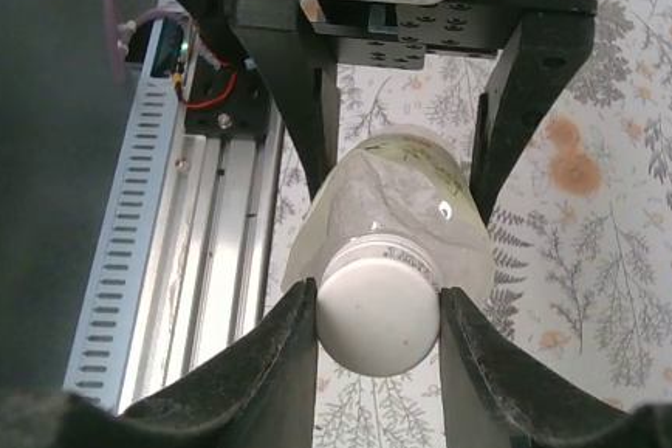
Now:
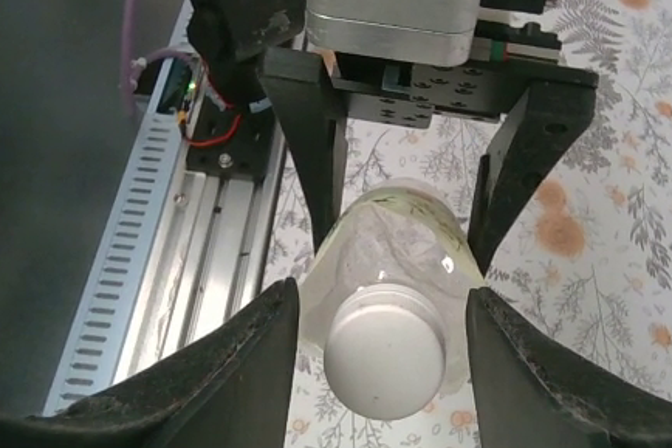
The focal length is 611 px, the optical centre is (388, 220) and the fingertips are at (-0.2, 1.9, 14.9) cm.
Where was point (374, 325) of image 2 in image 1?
[367, 279]
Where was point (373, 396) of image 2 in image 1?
[369, 351]
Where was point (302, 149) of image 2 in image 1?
[288, 101]
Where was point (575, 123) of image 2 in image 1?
[573, 55]
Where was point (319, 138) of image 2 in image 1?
[305, 89]
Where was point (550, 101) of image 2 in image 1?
[545, 33]
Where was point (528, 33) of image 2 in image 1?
out of view
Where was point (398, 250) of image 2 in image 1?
[392, 199]
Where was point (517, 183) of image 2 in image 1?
[517, 123]
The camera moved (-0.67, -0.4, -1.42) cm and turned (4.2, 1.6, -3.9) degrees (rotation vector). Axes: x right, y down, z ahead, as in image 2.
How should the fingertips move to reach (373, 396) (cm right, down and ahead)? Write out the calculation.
Match in image 1: (369, 351)
Lens distortion: small
With the camera's turn undone = (369, 351) rotated by (-4.2, -1.6, 3.9) degrees = (341, 397)
Shift in x = 341 - 373 = -32 px
Pixels from centre = 341 - 388 = -47 px
Depth = (focal length × move right - pixels from centre × move ahead) / shift = (611 × (-0.67) - (-47) × (-1.42)) / (-32) = (-409.37 - 66.74) / (-32) = -476.11 / (-32) = 14.9 cm
Right of the camera = (x - centre x) × depth / focal length = (373 - 388) × 14.9 / 611 = -0.4 cm
Down from the camera = (y - centre y) × depth / focal length = (396 - 220) × 14.9 / 611 = 4.3 cm
Offset = (right, down, depth) - fingertips = (-0.4, 4.3, 14.9) - (-0.2, 1.9, 14.9) = (-0.2, 2.4, 0.0) cm
If I closed now, would that point be between the fingertips? maybe
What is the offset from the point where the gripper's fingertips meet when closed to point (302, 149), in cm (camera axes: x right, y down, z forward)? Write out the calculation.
Match in image 1: (288, 101)
Lens distortion: small
With the camera's turn undone = (288, 101) rotated by (-4.2, -1.6, 3.9) degrees = (278, 139)
Shift in x = 278 - 302 = -24 px
Pixels from centre = 278 - 388 = -110 px
Depth = (focal length × move right - pixels from centre × move ahead) / shift = (611 × (-0.67) - (-110) × (-1.42)) / (-24) = (-409.37 - 156.2) / (-24) = -565.57 / (-24) = 23.6 cm
Right of the camera = (x - centre x) × depth / focal length = (302 - 388) × 23.6 / 611 = -3.3 cm
Down from the camera = (y - centre y) × depth / focal length = (149 - 220) × 23.6 / 611 = -2.7 cm
Offset = (right, down, depth) - fingertips = (-3.3, -2.7, 23.6) - (-0.2, 1.9, 14.9) = (-3.1, -4.6, 8.7) cm
If I closed now, would that point be between the fingertips? no
